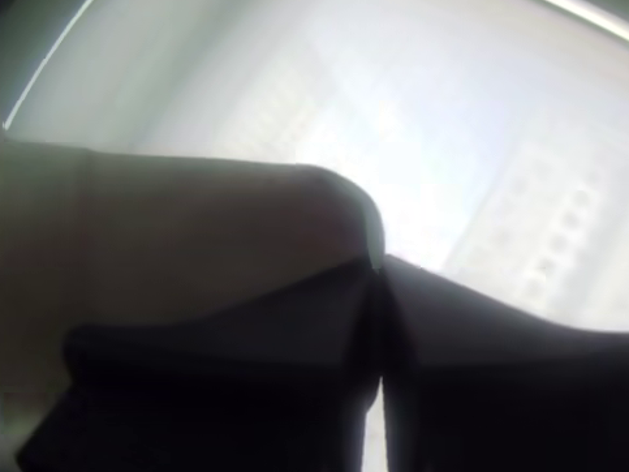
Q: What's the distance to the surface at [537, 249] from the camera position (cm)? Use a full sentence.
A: The camera is separated from the surface at [537, 249] by 65.2 cm.
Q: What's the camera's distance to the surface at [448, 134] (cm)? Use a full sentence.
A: The estimated depth of the surface at [448, 134] from the camera is 72.6 cm.
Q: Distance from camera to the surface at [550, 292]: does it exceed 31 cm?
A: Yes.
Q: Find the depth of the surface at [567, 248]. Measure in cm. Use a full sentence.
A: The surface at [567, 248] sits 63.6 cm from the camera.
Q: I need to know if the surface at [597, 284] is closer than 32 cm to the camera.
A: No.
